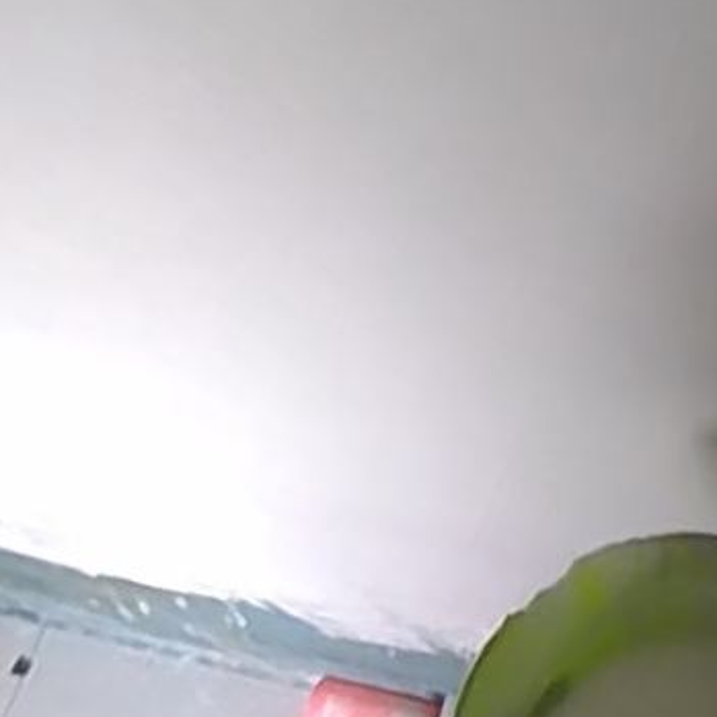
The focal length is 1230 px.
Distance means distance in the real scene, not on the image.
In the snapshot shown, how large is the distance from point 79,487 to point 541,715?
2.473 ft

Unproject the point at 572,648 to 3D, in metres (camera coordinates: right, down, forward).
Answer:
(0.099, 0.134, 0.557)

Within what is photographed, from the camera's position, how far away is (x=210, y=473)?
1.26 meters

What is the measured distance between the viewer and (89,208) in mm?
1140

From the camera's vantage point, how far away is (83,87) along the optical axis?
3.580 feet

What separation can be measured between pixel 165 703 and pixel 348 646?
340 millimetres

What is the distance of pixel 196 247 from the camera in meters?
1.19

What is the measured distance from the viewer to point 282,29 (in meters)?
1.13

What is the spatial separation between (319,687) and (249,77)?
68.9cm

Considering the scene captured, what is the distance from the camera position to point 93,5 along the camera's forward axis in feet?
3.48

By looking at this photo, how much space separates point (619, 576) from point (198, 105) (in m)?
0.72

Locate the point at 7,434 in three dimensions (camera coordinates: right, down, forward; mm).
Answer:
(-319, 71, 1179)

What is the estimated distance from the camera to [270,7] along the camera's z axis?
1113 millimetres

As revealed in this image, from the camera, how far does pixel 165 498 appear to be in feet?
4.12

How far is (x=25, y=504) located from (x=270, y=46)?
0.48m

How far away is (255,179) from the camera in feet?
3.89

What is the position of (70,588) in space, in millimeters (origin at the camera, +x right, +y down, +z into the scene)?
(-311, 254, 1391)

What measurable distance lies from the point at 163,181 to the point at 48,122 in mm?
115
